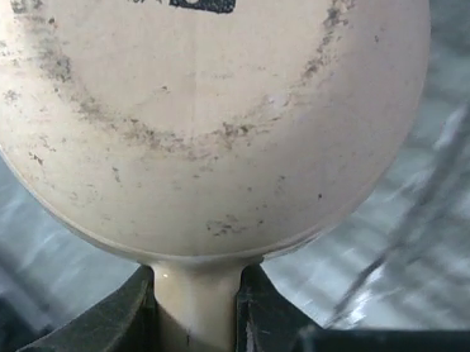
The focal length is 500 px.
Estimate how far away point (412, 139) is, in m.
0.289
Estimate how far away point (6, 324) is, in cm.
53.3
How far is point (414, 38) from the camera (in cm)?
8.2
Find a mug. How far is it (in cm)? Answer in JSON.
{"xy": [198, 69], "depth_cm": 7.7}
